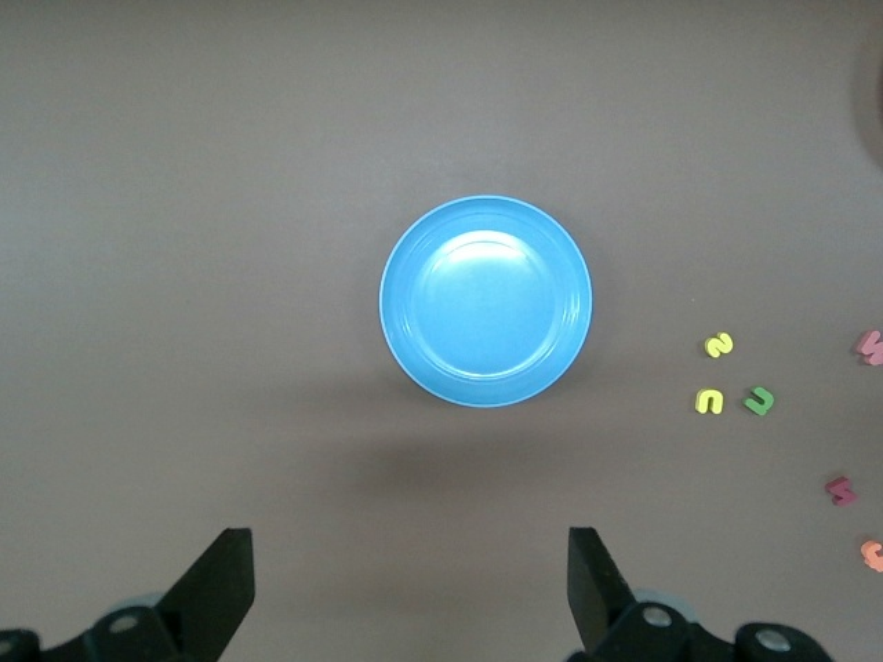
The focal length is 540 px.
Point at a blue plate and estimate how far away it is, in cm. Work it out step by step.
Location: (486, 286)
Edge pixels: (380, 301), (591, 301)
Size in the image = 591 - 380 = 211 px
Physical size ~ 19.6 cm
Distance = focal length * physical size / size in the image = 540 * 19.6 / 211 = 50.2 cm
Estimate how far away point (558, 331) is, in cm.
51.2
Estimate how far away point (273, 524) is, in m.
0.548
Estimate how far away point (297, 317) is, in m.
0.523
